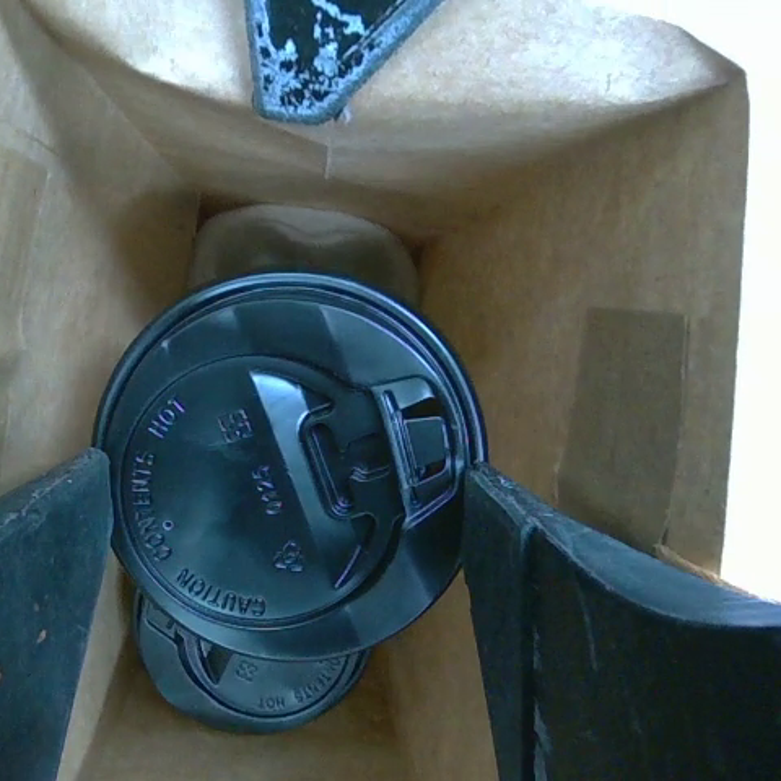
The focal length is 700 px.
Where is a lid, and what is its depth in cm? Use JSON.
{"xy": [292, 438], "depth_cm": 14.3}
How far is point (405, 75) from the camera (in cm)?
12.6
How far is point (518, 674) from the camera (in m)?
0.104
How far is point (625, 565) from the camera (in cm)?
8.7
